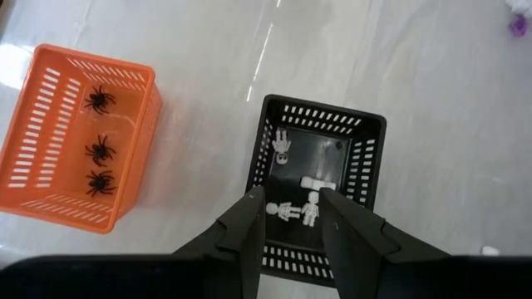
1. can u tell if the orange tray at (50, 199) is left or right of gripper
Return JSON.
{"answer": "left"}
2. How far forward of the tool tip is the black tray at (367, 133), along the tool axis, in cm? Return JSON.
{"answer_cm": 15.0}
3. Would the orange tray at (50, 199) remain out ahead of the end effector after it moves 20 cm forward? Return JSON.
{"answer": false}
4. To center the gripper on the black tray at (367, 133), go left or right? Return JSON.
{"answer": "right"}
